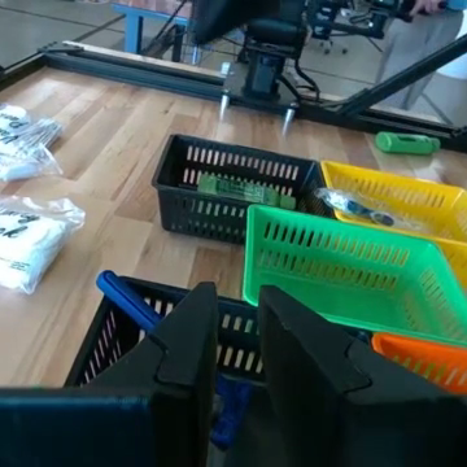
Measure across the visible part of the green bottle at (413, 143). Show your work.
Real size: about 10.0 cm
Edges: (375, 141), (440, 146)
Size in the image = sqrt((440 - 375)^2 + (146 - 141)^2) = 65 px
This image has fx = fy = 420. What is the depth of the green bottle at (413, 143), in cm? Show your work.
Depth = focal length * real size / size in the image = 420 * 10.0 / 65 = 64.6 cm
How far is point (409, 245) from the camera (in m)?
0.328
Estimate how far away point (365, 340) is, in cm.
24.0
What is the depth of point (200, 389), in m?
0.065
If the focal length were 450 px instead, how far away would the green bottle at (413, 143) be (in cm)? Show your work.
Depth = focal length * real size / size in the image = 450 * 10.0 / 65 = 69.2 cm
